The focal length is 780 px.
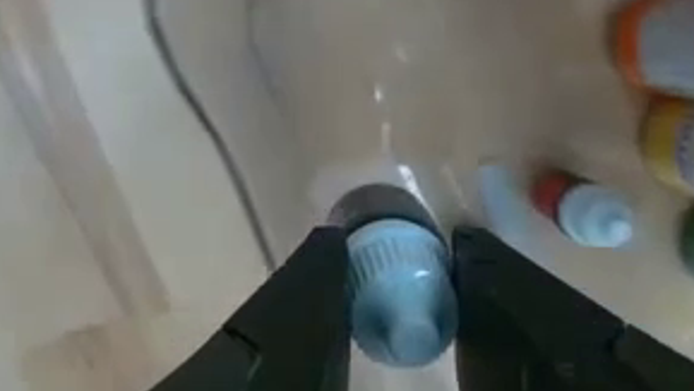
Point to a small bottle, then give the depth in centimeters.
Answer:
[395, 286], 9.8 centimeters

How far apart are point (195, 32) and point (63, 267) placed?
3.51 inches

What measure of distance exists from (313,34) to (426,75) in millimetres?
40

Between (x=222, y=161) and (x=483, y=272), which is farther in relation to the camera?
(x=222, y=161)

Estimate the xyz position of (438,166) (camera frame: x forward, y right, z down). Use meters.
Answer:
(0.262, 0.031, -0.010)

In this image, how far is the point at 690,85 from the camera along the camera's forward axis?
0.214 m

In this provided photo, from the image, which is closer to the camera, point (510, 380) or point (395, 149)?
point (510, 380)

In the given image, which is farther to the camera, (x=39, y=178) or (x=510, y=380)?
(x=39, y=178)

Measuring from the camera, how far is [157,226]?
0.847 ft

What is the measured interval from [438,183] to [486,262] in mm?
169

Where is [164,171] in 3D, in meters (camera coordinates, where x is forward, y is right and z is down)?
(0.255, -0.060, -0.008)

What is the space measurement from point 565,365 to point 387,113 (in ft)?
0.627

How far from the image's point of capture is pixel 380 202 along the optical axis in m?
0.122

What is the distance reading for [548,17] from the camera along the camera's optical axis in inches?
10.07

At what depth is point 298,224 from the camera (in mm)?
262

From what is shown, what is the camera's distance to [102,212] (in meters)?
0.256

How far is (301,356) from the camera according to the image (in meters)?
0.070

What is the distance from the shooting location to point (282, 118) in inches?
10.03
